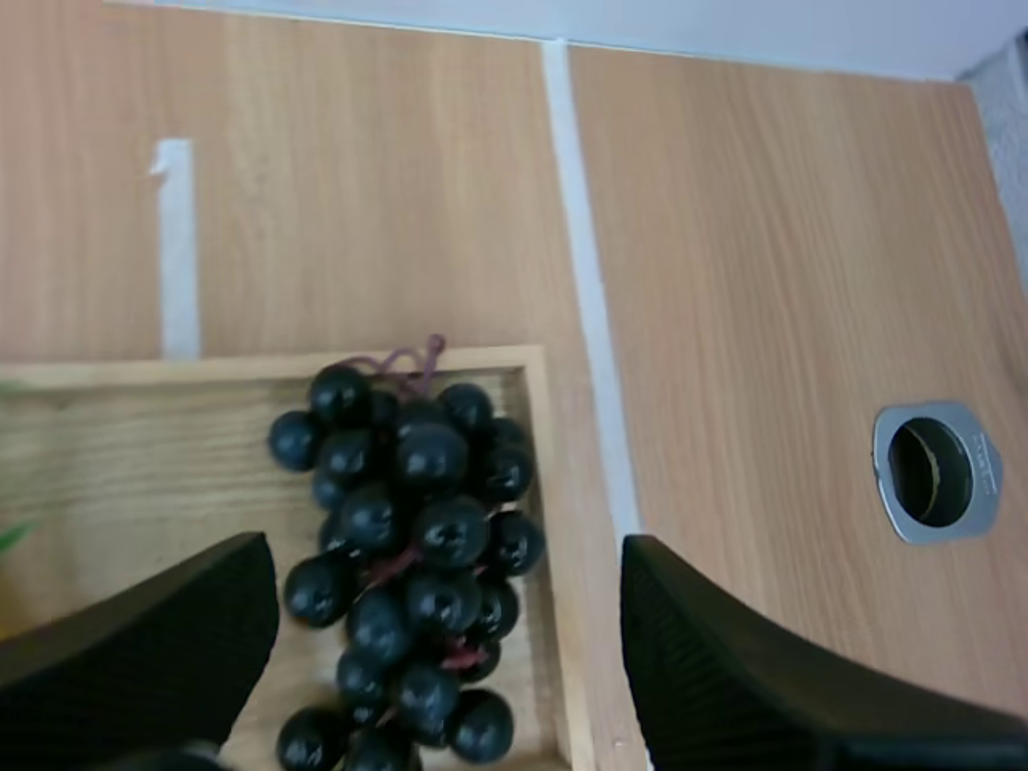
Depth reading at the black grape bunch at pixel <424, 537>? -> 17.0cm
